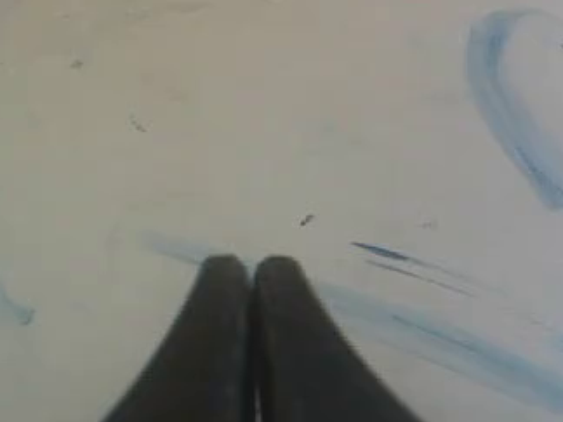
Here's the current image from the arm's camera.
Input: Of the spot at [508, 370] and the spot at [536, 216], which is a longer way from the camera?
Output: Comparing the spot at [508, 370] with the spot at [536, 216], the object at greater depth is the spot at [536, 216].
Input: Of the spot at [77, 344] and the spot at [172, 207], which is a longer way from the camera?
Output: Comparing the spot at [77, 344] with the spot at [172, 207], the object at greater depth is the spot at [172, 207].
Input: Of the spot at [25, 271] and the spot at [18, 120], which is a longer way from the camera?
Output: Comparing the spot at [25, 271] with the spot at [18, 120], the object at greater depth is the spot at [18, 120].
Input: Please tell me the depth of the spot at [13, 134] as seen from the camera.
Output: The spot at [13, 134] appears at a camera distance of 41.3 centimetres.
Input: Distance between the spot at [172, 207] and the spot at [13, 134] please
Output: The spot at [13, 134] lies at a distance from the spot at [172, 207] of about 10.1 centimetres.
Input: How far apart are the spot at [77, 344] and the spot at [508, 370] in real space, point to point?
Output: The real-world distance between the spot at [77, 344] and the spot at [508, 370] is approximately 15.2 centimetres.
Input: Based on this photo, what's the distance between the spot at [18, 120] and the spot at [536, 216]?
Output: The distance from the spot at [18, 120] to the spot at [536, 216] is 24.7 centimetres.
